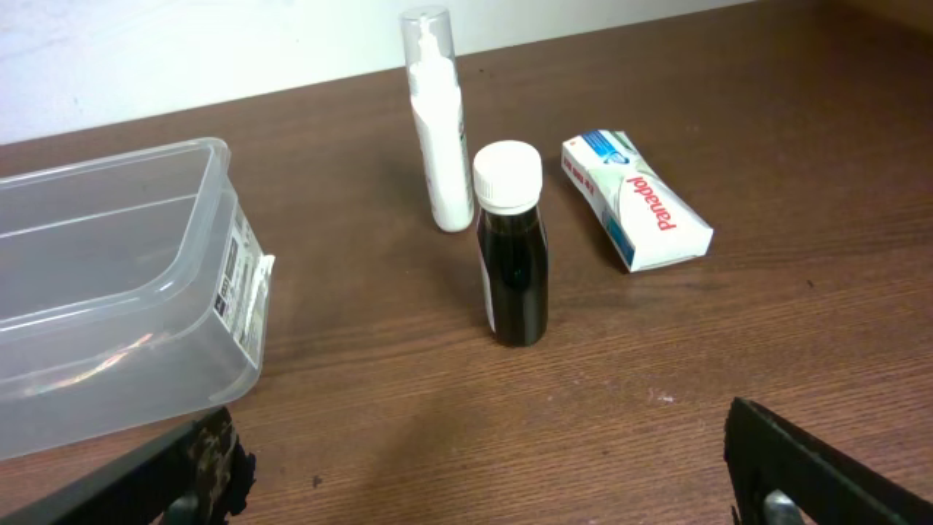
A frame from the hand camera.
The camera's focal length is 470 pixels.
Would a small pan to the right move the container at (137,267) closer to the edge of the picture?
Yes.
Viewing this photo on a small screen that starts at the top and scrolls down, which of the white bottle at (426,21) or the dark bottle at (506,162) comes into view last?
The dark bottle.
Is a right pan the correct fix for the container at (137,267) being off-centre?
No.
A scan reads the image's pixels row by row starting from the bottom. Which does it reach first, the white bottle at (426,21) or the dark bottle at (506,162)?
The dark bottle.
